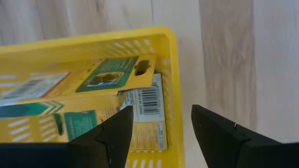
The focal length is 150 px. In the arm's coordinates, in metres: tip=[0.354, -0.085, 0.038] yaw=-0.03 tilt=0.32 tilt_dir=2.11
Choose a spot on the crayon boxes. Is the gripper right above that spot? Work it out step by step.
Crayon boxes: at (93, 105)
Going straight down, the gripper lands at: (168, 99)
Error right in the picture: about -0.039 m
Error up in the picture: about 0.009 m (measured parallel to the ground, though from here the point appears below the landing spot)
Picture right, in the arm's axes = (cos(yaw), sin(yaw)) = (cos(-0.03), sin(-0.03)) = (1.000, -0.030)
Picture up, in the arm's axes = (-sin(yaw), cos(yaw)) = (0.030, 1.000)
Move = error right * picture right + error up * picture up = -0.039 * (1.000, -0.030) + 0.009 * (0.030, 1.000) = (-0.039, 0.010) m
New position = tip + move = (0.354, -0.085) + (-0.039, 0.010) = (0.315, -0.075) m
Distance to move = sqrt((-0.039)^2 + 0.010^2) = 0.040 m
Lined up (within 0.02 m)? 0.040 >= 0.02, so no
